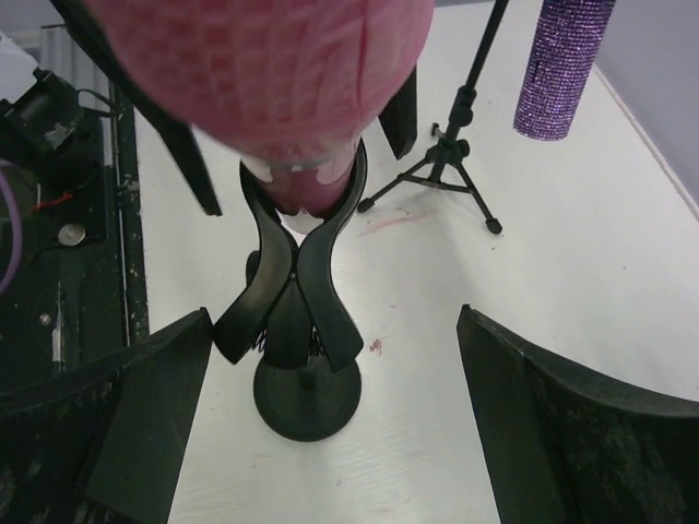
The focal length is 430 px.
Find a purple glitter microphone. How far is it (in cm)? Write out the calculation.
Location: (571, 26)
Edges: (530, 57), (589, 73)
Size in the image = √((589 − 530)² + (73 − 57)²) = 61 px
Real size ≈ 3.7 cm
Distance from the camera = focal length × real size ÷ size in the image = 430 × 3.7 ÷ 61 = 26.1 cm
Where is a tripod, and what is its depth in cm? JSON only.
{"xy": [450, 152], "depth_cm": 48.6}
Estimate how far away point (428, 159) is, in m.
0.495
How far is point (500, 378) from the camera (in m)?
0.109
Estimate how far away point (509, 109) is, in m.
0.637
